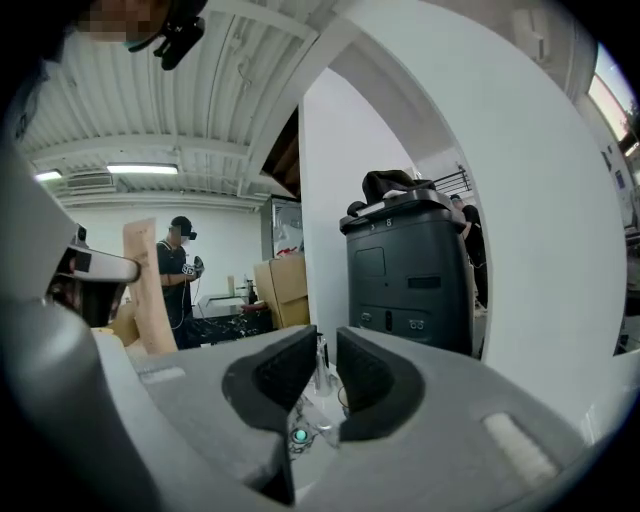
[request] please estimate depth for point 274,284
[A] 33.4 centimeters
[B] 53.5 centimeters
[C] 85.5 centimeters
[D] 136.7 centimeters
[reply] C
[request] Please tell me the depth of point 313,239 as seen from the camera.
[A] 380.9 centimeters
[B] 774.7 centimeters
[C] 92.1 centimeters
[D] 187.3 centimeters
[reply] C
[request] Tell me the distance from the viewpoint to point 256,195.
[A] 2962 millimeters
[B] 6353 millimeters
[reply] A
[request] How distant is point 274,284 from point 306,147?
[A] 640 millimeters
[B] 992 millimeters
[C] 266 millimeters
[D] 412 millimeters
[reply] B
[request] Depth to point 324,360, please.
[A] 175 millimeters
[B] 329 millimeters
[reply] B
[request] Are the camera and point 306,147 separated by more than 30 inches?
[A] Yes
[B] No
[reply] A
